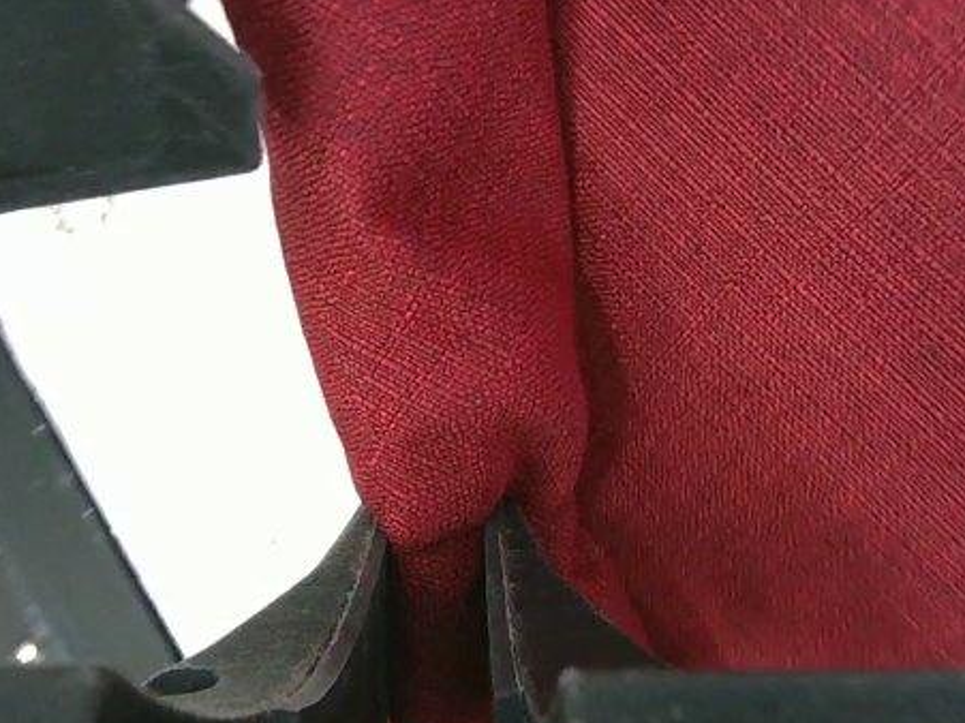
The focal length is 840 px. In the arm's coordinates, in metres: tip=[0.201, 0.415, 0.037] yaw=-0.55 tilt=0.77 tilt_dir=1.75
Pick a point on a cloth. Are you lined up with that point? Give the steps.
Cloth: pixel (717, 221)
Spot straight below the gripper: (502, 482)
Gap right in the image ~ 0.040 m
Gap up in the image ~ 0.053 m
Image right, in the arm's axes = (cos(yaw), sin(yaw)) = (cos(-0.55), sin(-0.55)) = (0.853, -0.523)
Image up, in the arm's axes = (-sin(yaw), cos(yaw)) = (0.523, 0.853)
Move = gap right * image right + gap up * image up = 0.040 * (0.853, -0.523) + 0.053 * (0.523, 0.853) = (0.062, 0.024) m
Target = tip + move = (0.201, 0.415) + (0.062, 0.024) = (0.263, 0.439) m
Length of the move = sqrt(0.062**2 + 0.024**2) = 0.066 m
Lined up (within 0.02 m)? 0.066 >= 0.02, so no
